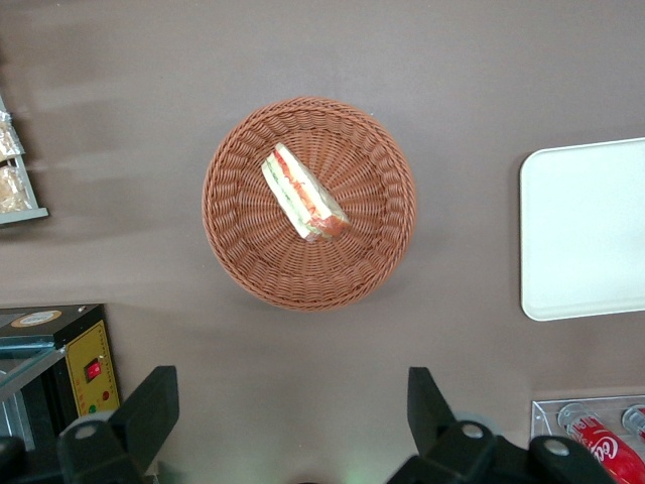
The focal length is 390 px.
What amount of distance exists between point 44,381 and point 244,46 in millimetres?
523

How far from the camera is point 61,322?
0.548 metres

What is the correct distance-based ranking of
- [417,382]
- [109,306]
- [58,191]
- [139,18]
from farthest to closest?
[109,306]
[58,191]
[139,18]
[417,382]

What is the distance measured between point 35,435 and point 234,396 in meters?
0.272

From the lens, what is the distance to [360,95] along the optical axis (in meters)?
0.556

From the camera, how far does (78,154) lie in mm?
580

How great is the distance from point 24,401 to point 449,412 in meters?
0.608

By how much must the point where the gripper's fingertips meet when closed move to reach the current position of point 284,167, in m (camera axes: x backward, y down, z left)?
(-0.348, -0.156, 0.041)

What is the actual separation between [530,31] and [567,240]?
1.002 ft

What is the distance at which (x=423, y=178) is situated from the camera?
580mm

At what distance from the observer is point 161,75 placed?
55.4 cm

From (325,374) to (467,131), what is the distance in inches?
17.34

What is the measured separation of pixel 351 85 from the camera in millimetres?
553

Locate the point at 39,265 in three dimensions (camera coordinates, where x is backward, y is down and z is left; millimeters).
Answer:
(-617, 29, 454)

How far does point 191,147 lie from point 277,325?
0.303m

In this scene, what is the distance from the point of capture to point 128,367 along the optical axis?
0.653 metres

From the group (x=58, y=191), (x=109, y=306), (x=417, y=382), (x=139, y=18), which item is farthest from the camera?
(x=109, y=306)

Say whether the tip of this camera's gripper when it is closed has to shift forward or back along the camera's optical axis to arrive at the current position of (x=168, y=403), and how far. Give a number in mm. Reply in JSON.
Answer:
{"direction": "back", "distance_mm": 22}

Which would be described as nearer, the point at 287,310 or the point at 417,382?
the point at 417,382

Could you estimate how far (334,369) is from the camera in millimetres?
648

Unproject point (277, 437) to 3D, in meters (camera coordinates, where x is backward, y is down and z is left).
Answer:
(-0.677, 0.330, 0.083)

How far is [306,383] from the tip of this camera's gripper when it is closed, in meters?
0.522

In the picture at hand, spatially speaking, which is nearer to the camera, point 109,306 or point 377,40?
point 377,40

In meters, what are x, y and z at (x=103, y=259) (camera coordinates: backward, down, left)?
(-0.614, 0.020, 0.350)

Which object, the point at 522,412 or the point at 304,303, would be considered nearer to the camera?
the point at 304,303

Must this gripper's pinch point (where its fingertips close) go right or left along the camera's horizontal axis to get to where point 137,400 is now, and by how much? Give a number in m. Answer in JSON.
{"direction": "left", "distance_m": 0.046}

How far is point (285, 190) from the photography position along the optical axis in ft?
1.627
